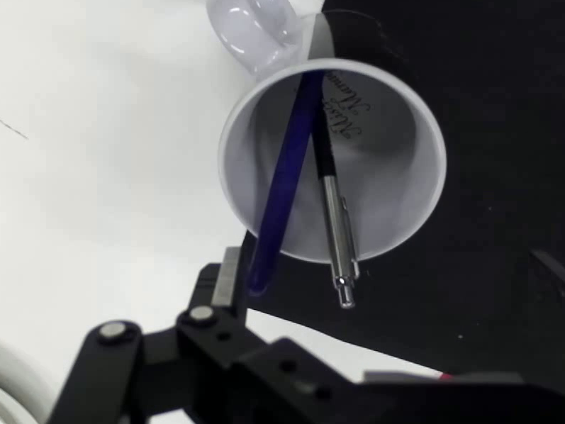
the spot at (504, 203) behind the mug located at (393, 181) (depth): 6.6 centimetres
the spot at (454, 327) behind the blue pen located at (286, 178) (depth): 14.6 centimetres
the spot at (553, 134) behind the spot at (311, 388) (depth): 18.6 centimetres
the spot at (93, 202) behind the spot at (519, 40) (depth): 8.8 centimetres
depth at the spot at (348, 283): 19.7 centimetres
